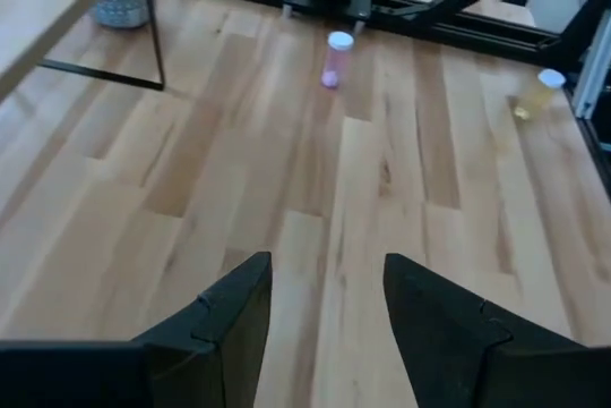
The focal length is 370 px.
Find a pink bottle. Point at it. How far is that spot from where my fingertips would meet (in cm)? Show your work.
Where the fingertips would meet: pixel (335, 271), depth ≈ 11.0 cm
Pink bottle: pixel (340, 39), depth ≈ 40.7 cm
Ahead = object depth - fingertip depth = 40.7 - 11.0 = 29.7 cm
Right of the fingertips ≈ 3.3 cm
Down from the fingertips ≈ -20.6 cm
Distance = √(ahead² + right² + down²) = √(29.7² + 3.3² + (-20.6)²) = 36.3 cm
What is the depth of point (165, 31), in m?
0.467
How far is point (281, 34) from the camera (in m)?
0.498
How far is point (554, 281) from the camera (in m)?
0.340
